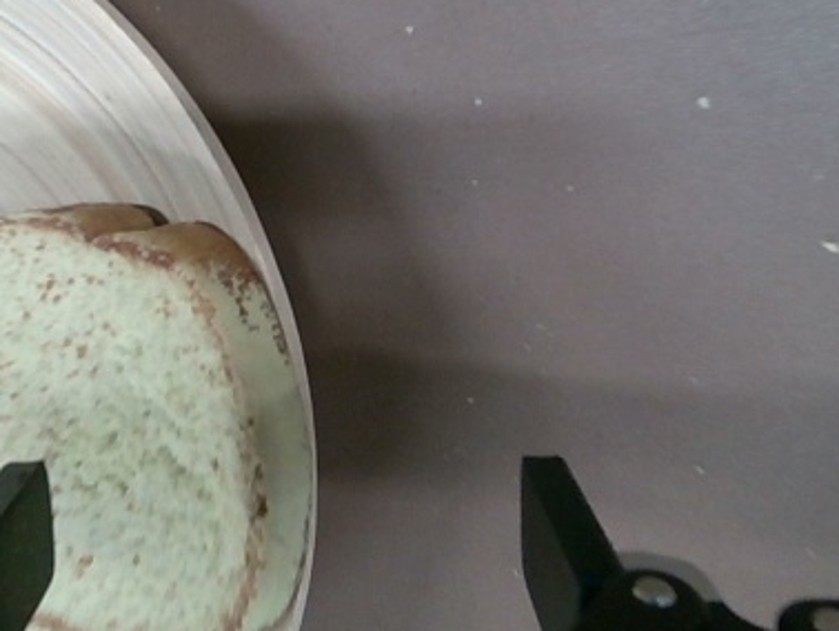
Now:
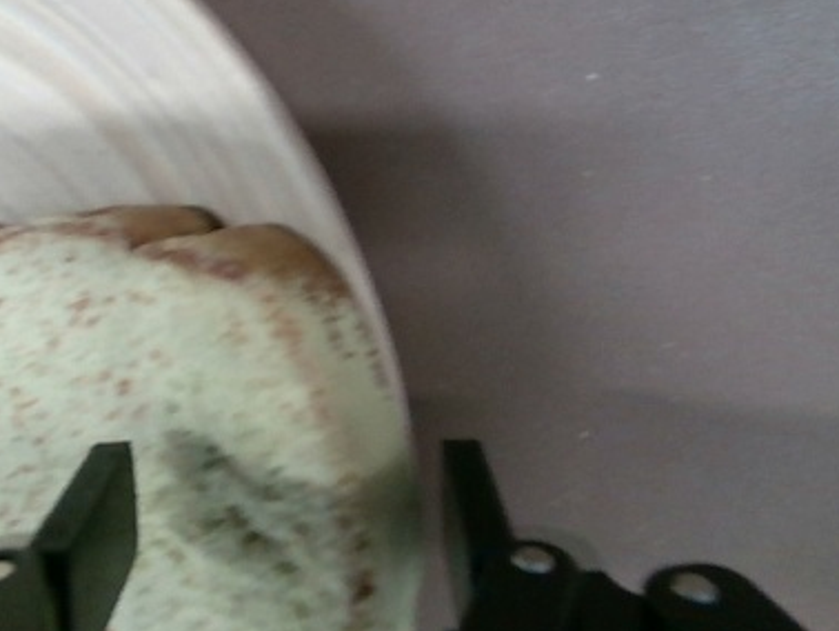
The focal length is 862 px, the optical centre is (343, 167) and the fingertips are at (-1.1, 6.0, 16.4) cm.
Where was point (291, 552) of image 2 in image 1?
[207, 482]
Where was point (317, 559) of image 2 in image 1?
[225, 488]
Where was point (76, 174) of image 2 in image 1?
[49, 175]
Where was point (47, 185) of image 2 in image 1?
[26, 184]
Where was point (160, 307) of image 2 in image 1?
[109, 288]
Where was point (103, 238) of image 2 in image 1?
[66, 231]
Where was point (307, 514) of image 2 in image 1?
[218, 452]
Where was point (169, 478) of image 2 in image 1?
[117, 424]
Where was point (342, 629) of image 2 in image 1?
[244, 543]
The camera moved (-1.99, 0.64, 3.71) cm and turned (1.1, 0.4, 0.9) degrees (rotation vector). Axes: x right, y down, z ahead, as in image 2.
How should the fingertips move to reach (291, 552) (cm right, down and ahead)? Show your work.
Same point in image 1: (207, 482)
Lens distortion: small
Without the rotation = (207, 482) rotated by (-1.1, -0.4, -0.9) degrees = (205, 503)
Parallax in x = 205 - 291 = -86 px
Pixels from centre = 205 - 343 = -138 px
Depth = (focal length * move right - pixels from centre * move ahead) / parallax = (862 * (-1.99) - (-138) * 3.71) / (-86) = (-1715.38 - (-511.98)) / (-86) = -1203.4 / (-86) = 14.0 cm
Right of the camera = (x - centre x) * depth / focal length = (291 - 343) * 14.0 / 862 = -0.8 cm
Down from the camera = (y - centre y) * depth / focal length = (552 - 167) * 14.0 / 862 = 6.3 cm
From the fingertips = (right, down, depth) - fingertips = (-0.8, 6.3, 14.0) - (-1.1, 6.0, 16.4) = (0.3, 0.3, -2.4) cm
Between the fingers? yes
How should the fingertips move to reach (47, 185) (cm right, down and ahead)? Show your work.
Same point in image 1: (26, 184)
Lens distortion: small
Without the rotation = (26, 184) rotated by (-1.1, -0.4, -0.9) degrees = (19, 206)
Parallax in x = 19 - 47 = -28 px
Pixels from centre = 19 - 343 = -324 px
Depth = (focal length * move right - pixels from centre * move ahead) / parallax = (862 * (-1.99) - (-324) * 3.71) / (-28) = (-1715.38 - (-1202.04)) / (-28) = -513.34 / (-28) = 18.3 cm
Right of the camera = (x - centre x) * depth / focal length = (47 - 343) * 18.3 / 862 = -6.3 cm
Down from the camera = (y - centre y) * depth / focal length = (185 - 167) * 18.3 / 862 = 0.4 cm
From the fingertips = (right, down, depth) - fingertips = (-6.3, 0.4, 18.3) - (-1.1, 6.0, 16.4) = (-5.2, -5.6, 1.9) cm
Between the fingers? no
